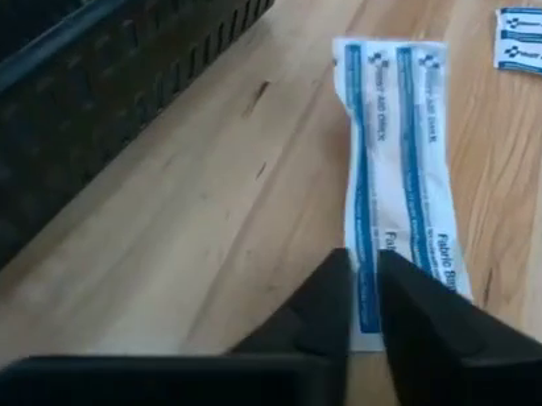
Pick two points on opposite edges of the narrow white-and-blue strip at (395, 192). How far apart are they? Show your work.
True span ≈ 2.7 cm
Endpoints: (345, 195), (450, 189)
Span in the image = √((450 - 345)² + (195 - 189)²) = 105 px
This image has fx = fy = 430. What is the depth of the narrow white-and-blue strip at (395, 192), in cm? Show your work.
Depth = focal length · true span / span in the image = 430 · 2.7 / 105 = 11.1 cm
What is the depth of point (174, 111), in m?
0.118
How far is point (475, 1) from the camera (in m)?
0.158
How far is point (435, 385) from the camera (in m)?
0.066
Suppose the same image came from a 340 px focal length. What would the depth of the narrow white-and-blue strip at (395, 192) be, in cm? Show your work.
Depth = focal length · true span / span in the image = 340 · 2.7 / 105 = 8.7 cm
